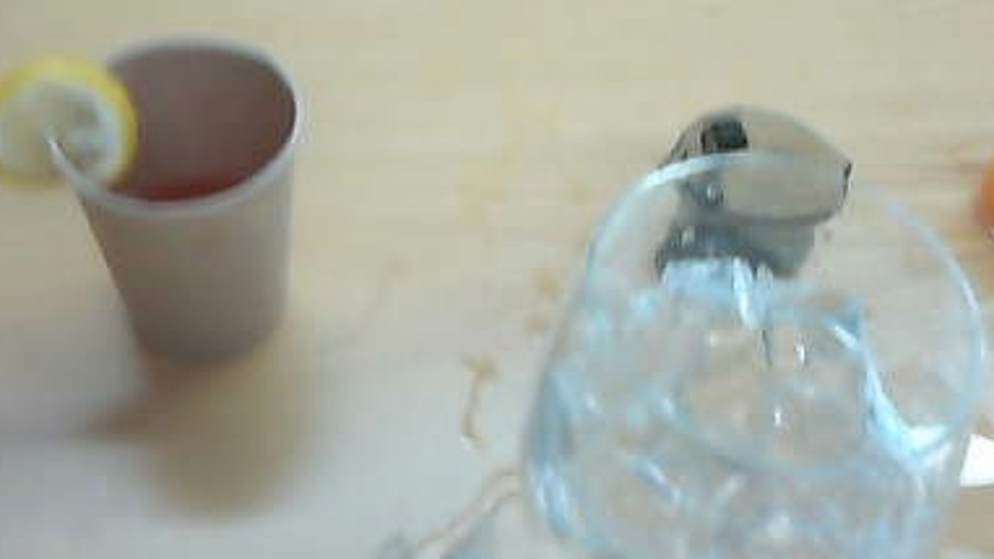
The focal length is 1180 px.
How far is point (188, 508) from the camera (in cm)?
36.5
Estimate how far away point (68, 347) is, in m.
0.402
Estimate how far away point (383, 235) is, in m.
0.449
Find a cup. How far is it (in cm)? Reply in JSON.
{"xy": [193, 227], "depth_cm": 33.7}
